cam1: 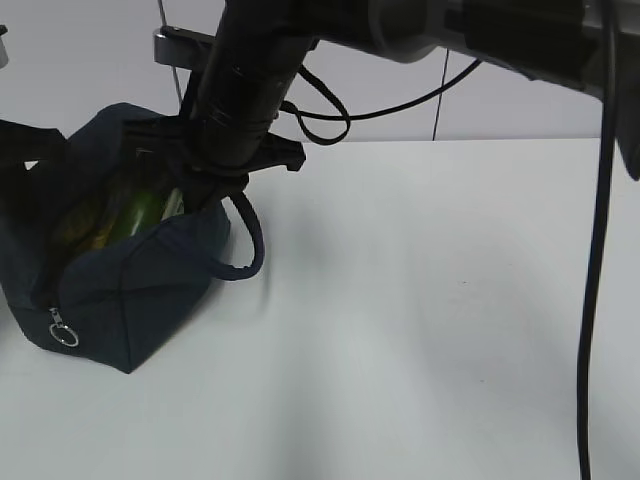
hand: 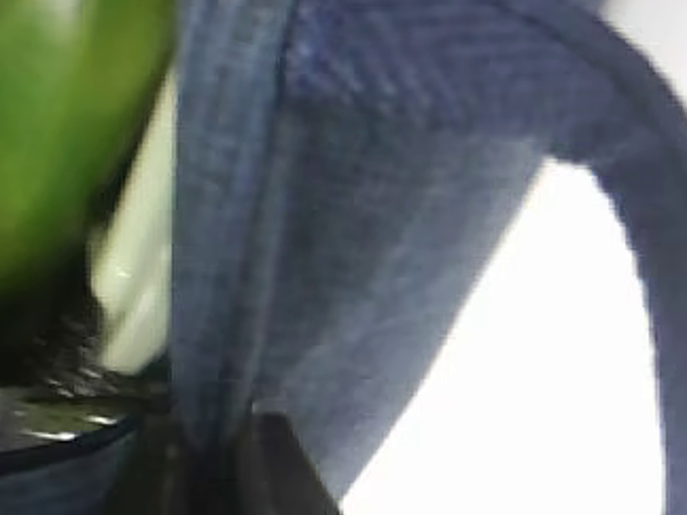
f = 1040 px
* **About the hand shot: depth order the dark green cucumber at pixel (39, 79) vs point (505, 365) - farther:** point (505, 365)
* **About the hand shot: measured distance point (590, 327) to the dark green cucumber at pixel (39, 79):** 15.3 cm
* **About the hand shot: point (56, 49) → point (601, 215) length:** 14.7 cm
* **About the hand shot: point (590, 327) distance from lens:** 26.3 cm
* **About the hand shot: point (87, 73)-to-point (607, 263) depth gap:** 9.5 cm
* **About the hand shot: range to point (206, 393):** 11.4 cm
